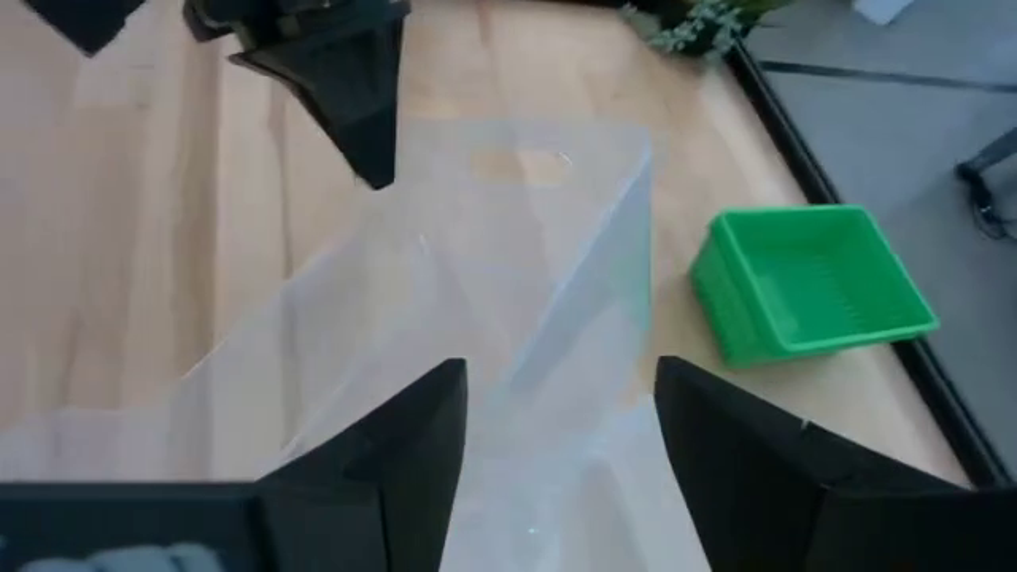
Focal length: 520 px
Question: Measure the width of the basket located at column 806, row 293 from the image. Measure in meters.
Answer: About 0.153 m.

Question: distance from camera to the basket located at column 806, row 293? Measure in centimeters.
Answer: The depth is 43.0 cm.

